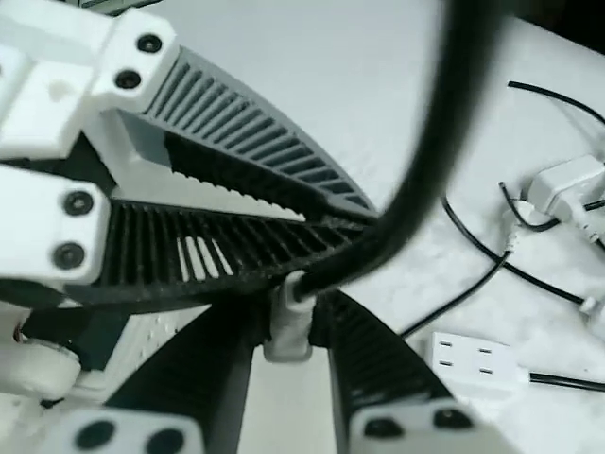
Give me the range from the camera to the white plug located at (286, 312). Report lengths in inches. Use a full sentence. In this image, the depth of the white plug located at (286, 312) is roughly 4.4 inches.
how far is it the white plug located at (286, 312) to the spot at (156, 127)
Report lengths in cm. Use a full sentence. The direct distance between the white plug located at (286, 312) and the spot at (156, 127) works out to 5.7 centimetres.
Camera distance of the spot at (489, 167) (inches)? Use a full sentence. The range from the camera to the spot at (489, 167) is 14.6 inches.
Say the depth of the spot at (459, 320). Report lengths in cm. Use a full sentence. Seen from the camera, the spot at (459, 320) lies at a depth of 28.3 centimetres.
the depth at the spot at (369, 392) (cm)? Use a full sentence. The estimated depth of the spot at (369, 392) from the camera is 8.6 centimetres.
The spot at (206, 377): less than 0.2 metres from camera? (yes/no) Yes
